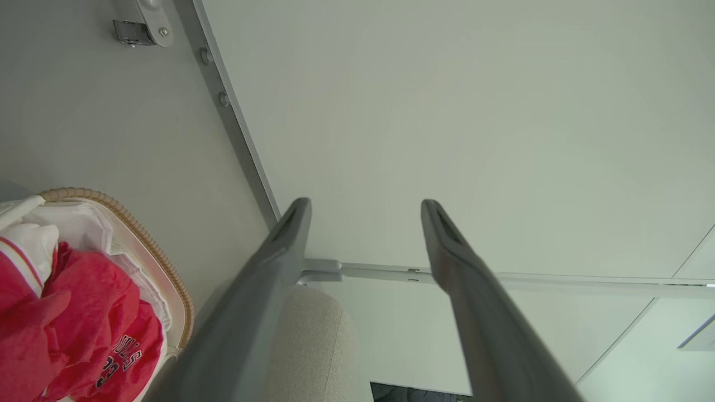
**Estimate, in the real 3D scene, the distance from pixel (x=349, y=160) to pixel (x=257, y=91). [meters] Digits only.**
0.264

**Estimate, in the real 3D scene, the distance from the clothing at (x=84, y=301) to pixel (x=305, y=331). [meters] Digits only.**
0.385

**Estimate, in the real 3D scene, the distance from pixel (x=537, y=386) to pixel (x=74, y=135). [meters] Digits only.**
0.573

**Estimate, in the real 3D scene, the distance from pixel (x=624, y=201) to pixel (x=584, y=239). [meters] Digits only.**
0.141

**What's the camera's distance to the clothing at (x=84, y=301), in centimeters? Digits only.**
27.4

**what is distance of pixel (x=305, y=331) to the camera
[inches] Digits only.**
22.2

